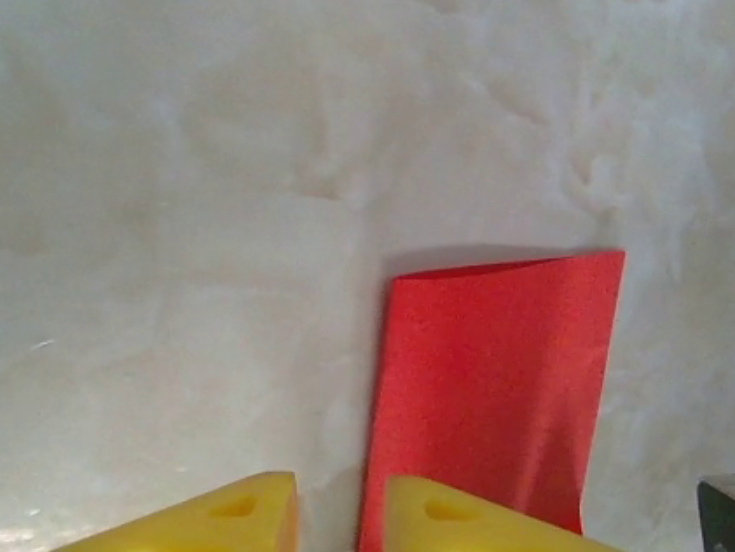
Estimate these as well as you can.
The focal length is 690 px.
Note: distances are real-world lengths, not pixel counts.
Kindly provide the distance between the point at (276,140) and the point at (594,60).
Just about 9.9 cm.
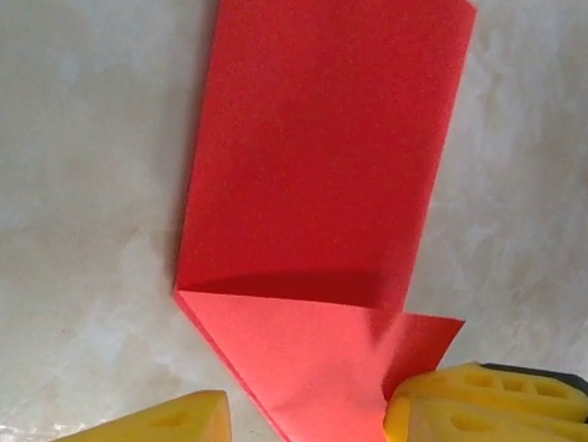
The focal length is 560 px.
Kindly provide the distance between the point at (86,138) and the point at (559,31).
Just about 21.9 cm.
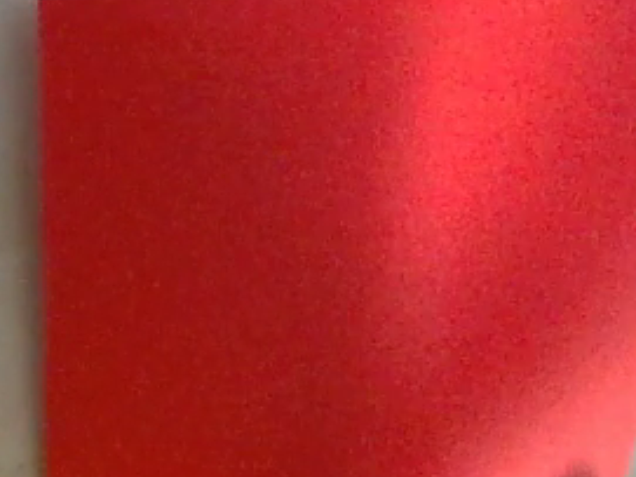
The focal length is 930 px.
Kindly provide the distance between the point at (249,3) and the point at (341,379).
Just about 4.0 cm.
